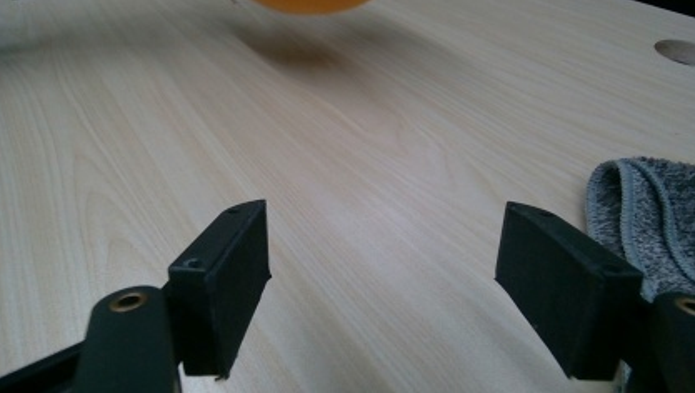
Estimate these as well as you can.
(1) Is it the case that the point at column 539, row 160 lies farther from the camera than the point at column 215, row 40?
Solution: nope
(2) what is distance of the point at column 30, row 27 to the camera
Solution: 35.7 centimeters
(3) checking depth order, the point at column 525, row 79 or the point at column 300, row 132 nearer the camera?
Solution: the point at column 300, row 132
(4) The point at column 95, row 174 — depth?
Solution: 21.9 centimeters
